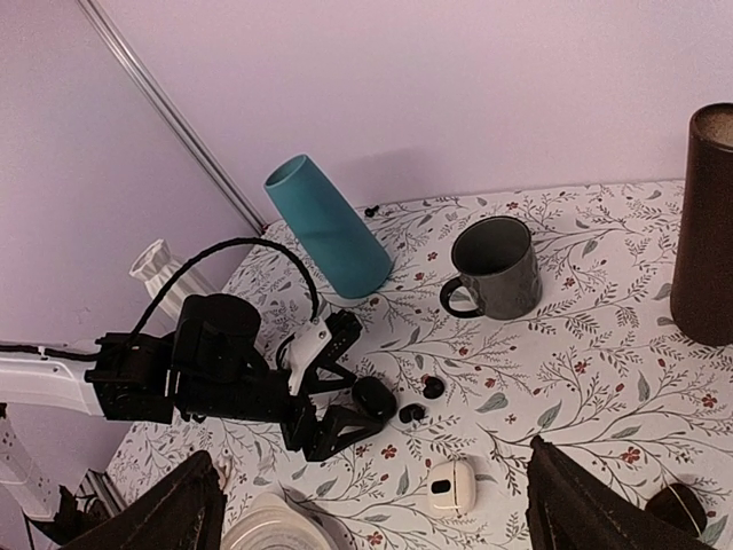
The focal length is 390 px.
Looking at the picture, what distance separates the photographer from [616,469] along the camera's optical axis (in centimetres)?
25.9

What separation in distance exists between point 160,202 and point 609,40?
88.5 centimetres

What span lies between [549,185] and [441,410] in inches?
14.80

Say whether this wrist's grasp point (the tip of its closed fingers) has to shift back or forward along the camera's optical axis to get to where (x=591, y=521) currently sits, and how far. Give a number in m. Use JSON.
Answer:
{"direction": "back", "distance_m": 0.035}

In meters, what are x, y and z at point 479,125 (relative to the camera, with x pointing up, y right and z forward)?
(0.215, 0.162, 0.526)

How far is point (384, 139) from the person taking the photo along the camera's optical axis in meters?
0.625

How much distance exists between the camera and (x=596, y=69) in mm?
377

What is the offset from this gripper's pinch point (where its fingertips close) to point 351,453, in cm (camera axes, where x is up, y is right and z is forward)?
(-15.0, -2.0, 31.4)

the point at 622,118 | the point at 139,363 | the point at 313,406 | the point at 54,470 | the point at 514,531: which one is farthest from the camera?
the point at 54,470

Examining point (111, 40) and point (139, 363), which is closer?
point (139, 363)

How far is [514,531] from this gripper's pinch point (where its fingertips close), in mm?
273

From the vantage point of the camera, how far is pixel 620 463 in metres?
0.260

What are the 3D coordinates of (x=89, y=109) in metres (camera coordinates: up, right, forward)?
(0.350, -0.595, 0.639)

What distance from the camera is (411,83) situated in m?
0.519

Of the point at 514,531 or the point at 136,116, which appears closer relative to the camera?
the point at 514,531

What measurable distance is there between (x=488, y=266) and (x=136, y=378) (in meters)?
0.390

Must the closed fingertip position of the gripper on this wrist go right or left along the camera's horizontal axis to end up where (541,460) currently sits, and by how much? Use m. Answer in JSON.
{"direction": "right", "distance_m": 0.043}

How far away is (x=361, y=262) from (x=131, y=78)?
0.703 metres

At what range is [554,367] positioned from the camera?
35.9 cm

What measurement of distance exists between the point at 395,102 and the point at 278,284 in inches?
15.49

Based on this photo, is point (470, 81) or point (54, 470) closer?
point (470, 81)

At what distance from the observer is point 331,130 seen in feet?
2.149

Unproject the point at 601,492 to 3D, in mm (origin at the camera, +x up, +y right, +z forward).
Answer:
(-46, 49, 63)

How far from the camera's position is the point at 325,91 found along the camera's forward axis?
1.948ft

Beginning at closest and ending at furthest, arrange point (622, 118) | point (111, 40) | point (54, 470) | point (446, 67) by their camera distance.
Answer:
point (622, 118)
point (446, 67)
point (54, 470)
point (111, 40)

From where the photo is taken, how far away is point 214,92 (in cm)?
69.3
